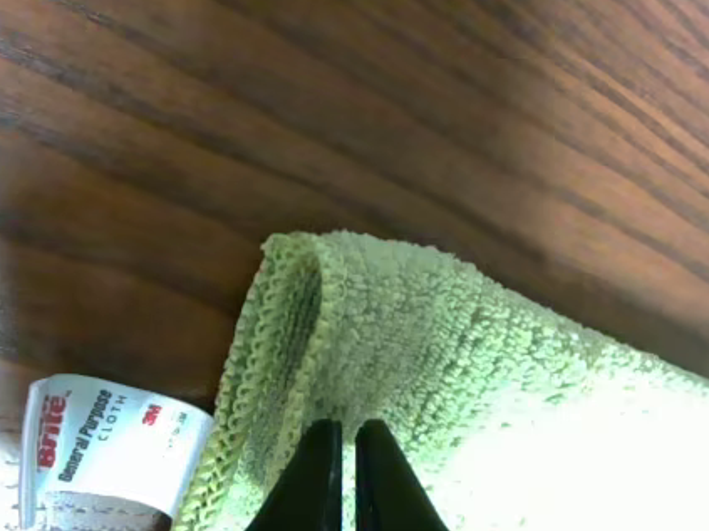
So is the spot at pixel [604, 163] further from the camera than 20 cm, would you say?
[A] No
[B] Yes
A
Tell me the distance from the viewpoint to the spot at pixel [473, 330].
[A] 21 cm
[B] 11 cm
B
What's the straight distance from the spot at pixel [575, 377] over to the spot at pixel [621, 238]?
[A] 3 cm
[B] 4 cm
B
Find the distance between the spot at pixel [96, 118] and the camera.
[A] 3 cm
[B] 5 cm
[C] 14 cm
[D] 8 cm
D
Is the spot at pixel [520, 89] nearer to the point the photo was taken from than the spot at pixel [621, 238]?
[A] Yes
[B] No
A
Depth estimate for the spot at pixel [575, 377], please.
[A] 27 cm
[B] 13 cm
B
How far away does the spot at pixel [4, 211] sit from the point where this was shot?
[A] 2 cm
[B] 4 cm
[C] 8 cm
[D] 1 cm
C
